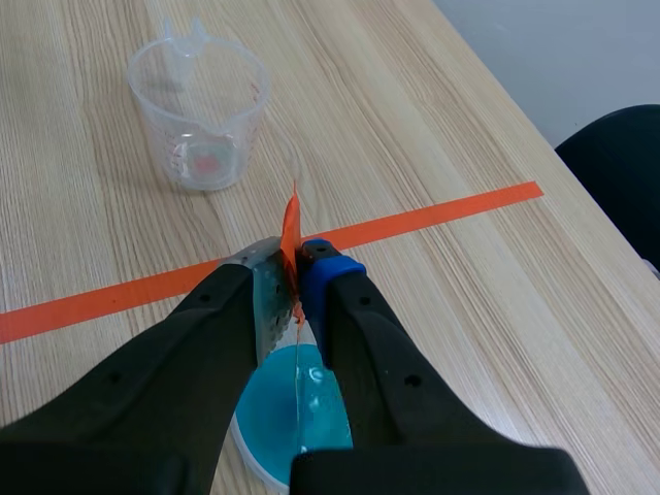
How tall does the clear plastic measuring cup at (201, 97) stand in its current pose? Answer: 89 mm
